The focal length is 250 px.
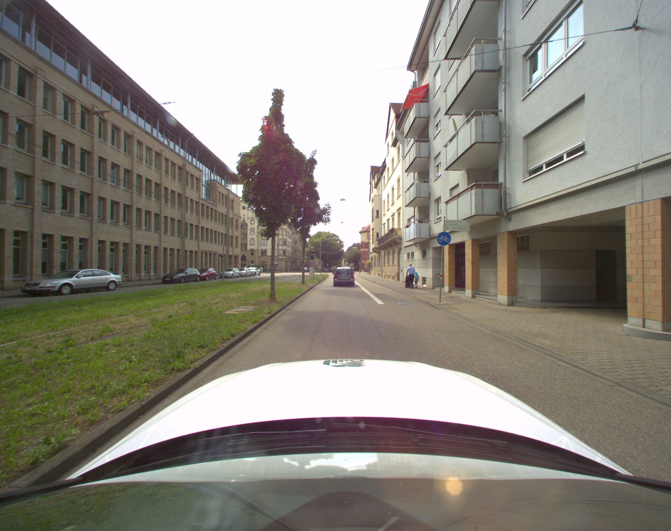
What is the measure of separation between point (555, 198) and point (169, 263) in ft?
114

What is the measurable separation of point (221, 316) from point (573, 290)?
41.2 ft

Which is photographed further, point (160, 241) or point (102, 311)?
point (160, 241)

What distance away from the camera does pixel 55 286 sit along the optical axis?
1334 centimetres

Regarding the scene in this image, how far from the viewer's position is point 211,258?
127ft

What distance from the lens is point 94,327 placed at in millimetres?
6136

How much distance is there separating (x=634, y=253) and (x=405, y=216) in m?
19.6

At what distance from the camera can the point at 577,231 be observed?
962cm

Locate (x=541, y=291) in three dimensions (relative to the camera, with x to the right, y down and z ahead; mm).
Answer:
(7705, 1026, 9601)

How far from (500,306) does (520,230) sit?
3603 mm

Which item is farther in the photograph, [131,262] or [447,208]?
[131,262]

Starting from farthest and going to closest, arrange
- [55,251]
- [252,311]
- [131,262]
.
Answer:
[131,262] → [55,251] → [252,311]

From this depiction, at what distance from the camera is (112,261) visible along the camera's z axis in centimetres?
2221

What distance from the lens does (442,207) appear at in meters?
15.6

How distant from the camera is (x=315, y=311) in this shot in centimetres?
859

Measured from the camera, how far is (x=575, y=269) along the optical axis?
9602 millimetres

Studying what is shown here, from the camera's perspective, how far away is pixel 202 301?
10.8 metres

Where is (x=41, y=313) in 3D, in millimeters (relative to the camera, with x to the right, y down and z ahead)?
(-9163, 1492, 7688)

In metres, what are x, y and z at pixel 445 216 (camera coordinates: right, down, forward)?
(5.27, -2.32, 12.55)

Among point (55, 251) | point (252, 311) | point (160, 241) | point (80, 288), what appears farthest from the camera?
point (160, 241)

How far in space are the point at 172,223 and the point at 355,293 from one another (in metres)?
26.5

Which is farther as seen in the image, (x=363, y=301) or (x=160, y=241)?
(x=160, y=241)

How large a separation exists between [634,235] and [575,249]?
488cm
